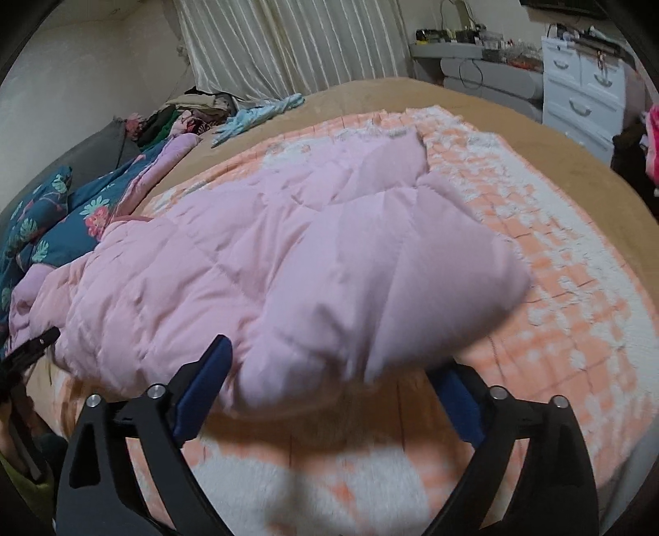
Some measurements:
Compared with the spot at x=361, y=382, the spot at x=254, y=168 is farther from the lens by 46.7 cm.
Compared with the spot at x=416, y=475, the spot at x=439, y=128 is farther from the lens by 32.1 cm.
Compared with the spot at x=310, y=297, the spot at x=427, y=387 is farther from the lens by 5.0 cm.
